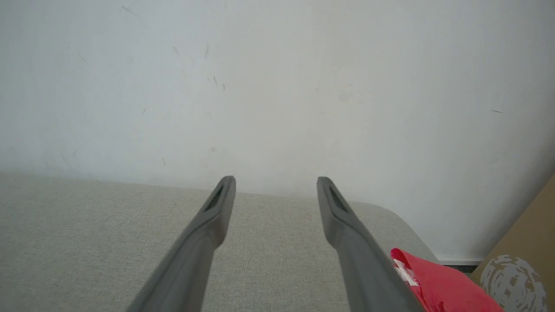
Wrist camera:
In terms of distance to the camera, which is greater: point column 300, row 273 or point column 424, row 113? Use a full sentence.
As for point column 300, row 273 and point column 424, row 113, the farther away is point column 424, row 113.
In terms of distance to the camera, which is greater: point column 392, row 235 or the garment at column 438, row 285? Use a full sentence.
As for point column 392, row 235 and the garment at column 438, row 285, the farther away is point column 392, row 235.
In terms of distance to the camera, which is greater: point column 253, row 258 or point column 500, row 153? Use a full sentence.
As for point column 253, row 258 and point column 500, row 153, the farther away is point column 500, row 153.
